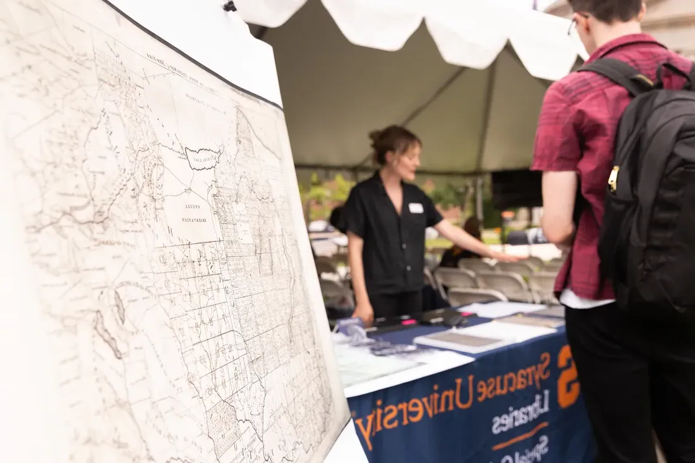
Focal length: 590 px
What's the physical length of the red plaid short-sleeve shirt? 65 cm.
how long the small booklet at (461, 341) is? 34 cm.
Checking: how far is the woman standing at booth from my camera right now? 268 cm.
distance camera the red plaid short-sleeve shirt 149 cm.
